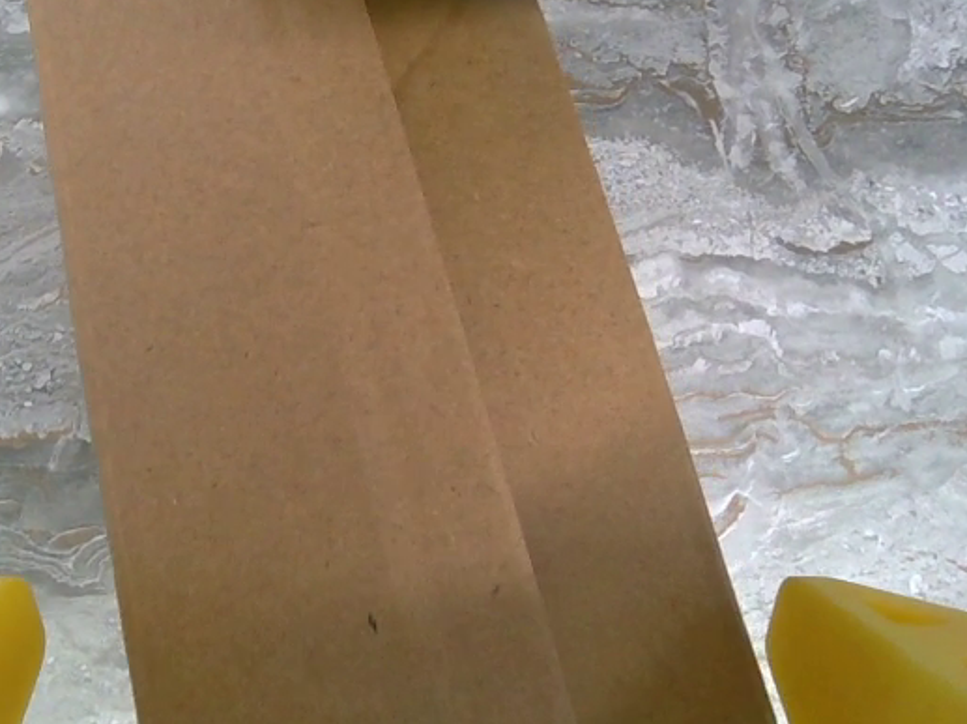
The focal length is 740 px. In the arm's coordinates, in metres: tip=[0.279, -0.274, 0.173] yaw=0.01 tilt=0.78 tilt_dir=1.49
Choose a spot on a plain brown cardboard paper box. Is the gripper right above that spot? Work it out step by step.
Plain brown cardboard paper box: pixel (335, 618)
Spot straight below the gripper: (402, 619)
Error right in the picture ~ -0.009 m
Error up in the picture ~ 0.000 m
Picture right, in the arm's axes = (cos(yaw), sin(yaw)) = (cos(0.01), sin(0.01)) = (1.000, 0.010)
Picture up, in the arm's axes = (-sin(yaw), cos(yaw)) = (-0.010, 1.000)
Move = error right * picture right + error up * picture up = -0.009 * (1.000, 0.010) + 0.000 * (-0.010, 1.000) = (-0.009, 0.000) m
Target = tip + move = (0.279, -0.274) + (-0.009, 0.000) = (0.270, -0.274) m
Length of the move = sqrt((-0.009)**2 + 0.000**2) = 0.009 m
Lined up (within 0.02 m)? 0.009 < 0.02, so yes
